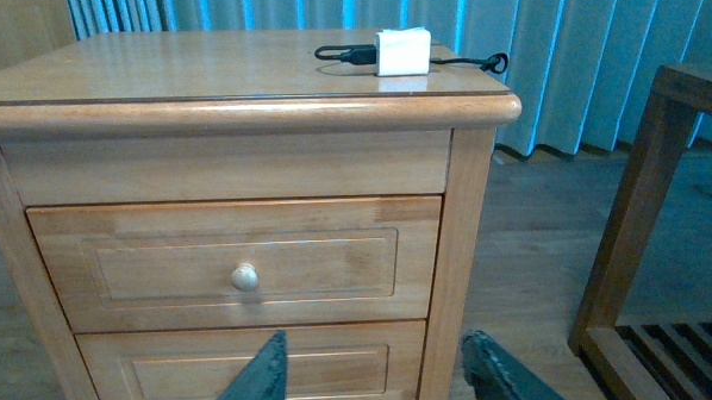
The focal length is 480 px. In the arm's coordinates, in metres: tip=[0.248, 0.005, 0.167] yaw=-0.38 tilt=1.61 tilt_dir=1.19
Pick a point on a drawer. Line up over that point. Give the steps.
Drawer: pixel (237, 261)
Where the gripper would land: below the image
Error right in the image: about -0.104 m
Error up in the image: about 0.315 m
Image right, in the arm's axes = (cos(yaw), sin(yaw)) = (cos(-0.38), sin(-0.38)) = (0.929, -0.371)
Image up, in the arm's axes = (-sin(yaw), cos(yaw)) = (0.371, 0.929)
Move = error right * image right + error up * image up = -0.104 * (0.929, -0.371) + 0.315 * (0.371, 0.929) = (0.020, 0.331) m
New position = tip + move = (0.248, 0.005) + (0.020, 0.331) = (0.268, 0.336) m
Length of the move = sqrt(0.020^2 + 0.331^2) = 0.332 m
Lined up before the move (within 0.02 m)? 0.332 >= 0.02, so no
